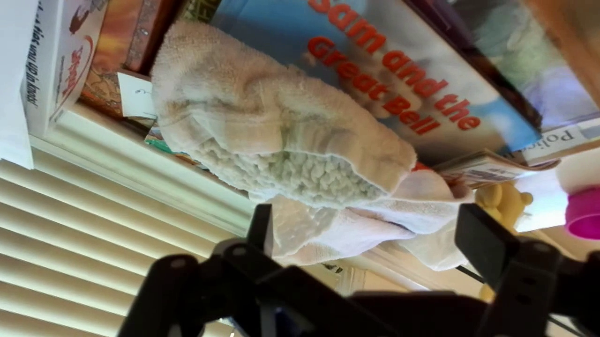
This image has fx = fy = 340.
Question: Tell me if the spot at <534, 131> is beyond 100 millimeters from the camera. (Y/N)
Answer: Y.

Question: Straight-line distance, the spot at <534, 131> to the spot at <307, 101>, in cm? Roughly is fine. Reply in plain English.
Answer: The spot at <307, 101> lies at a distance from the spot at <534, 131> of about 15 centimeters.

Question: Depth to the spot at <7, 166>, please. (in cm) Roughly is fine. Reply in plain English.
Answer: Relative to the camera, the spot at <7, 166> sits at a depth of 30 centimeters.

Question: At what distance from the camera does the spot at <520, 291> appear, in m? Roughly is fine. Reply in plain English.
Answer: Seen from the camera, the spot at <520, 291> lies at a depth of 0.09 meters.

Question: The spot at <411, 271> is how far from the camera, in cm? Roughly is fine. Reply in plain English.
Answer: Measured from the camera, the spot at <411, 271> is 49 centimeters away.

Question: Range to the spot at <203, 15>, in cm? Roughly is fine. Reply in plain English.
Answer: The spot at <203, 15> has a depth from the camera of 20 centimeters.

